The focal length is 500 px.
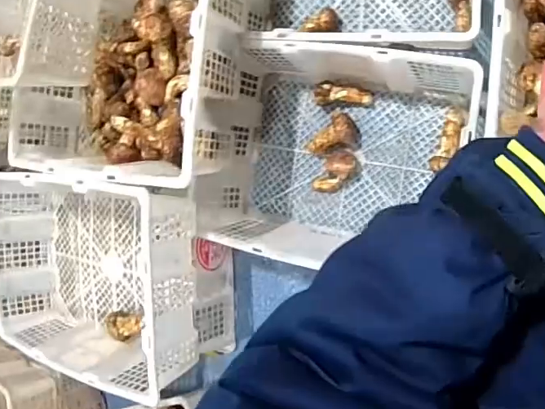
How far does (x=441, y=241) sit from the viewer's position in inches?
10.80

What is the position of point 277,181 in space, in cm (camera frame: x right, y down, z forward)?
(0.9, -4.5, 98.0)

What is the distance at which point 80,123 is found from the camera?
1000 millimetres

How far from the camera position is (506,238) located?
0.268 metres

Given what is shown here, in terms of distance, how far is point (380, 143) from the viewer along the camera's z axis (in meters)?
0.883

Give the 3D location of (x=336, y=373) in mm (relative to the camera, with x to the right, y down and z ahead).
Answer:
(35, 103, 291)

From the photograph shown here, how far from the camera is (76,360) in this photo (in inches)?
35.21

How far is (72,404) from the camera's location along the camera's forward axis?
1103 mm

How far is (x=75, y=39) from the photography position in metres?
0.742

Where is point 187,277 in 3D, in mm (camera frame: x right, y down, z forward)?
(-149, 126, 860)

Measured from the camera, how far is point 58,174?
2.675 ft

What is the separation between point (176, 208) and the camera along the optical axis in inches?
33.75
